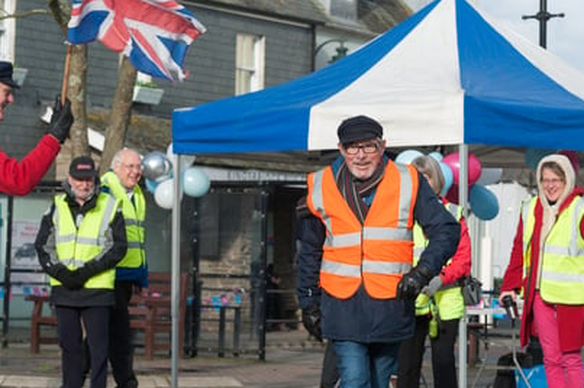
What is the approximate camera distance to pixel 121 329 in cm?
1355

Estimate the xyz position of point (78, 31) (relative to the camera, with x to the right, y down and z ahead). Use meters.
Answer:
(-1.60, -1.23, 13.83)

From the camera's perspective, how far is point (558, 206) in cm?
1223

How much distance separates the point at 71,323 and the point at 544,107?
3738 millimetres

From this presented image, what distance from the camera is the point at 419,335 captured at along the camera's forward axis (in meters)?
11.1

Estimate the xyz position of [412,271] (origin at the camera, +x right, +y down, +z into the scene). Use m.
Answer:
(0.60, 0.38, 9.06)

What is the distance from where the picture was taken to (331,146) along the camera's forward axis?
42.7 ft

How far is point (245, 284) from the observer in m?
21.8

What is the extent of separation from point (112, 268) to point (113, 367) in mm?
925

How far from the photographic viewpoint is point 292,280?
1271 inches

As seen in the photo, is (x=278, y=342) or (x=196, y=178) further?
(x=278, y=342)

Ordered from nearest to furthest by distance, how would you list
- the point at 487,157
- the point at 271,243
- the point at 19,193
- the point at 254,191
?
the point at 19,193 → the point at 487,157 → the point at 254,191 → the point at 271,243

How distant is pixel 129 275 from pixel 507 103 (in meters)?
3.07

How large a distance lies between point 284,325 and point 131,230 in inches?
551

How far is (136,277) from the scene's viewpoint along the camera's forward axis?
1373cm

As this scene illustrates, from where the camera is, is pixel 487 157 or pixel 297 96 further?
pixel 487 157

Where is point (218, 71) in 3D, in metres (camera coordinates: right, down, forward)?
(-1.45, -2.41, 36.11)

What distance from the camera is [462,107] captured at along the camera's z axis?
42.0ft

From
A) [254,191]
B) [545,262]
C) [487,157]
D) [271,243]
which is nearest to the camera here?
[545,262]

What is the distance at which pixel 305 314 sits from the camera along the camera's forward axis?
9.47 metres

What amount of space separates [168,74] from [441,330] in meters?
4.09

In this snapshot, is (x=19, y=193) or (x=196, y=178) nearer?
(x=19, y=193)

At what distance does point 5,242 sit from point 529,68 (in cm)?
1459
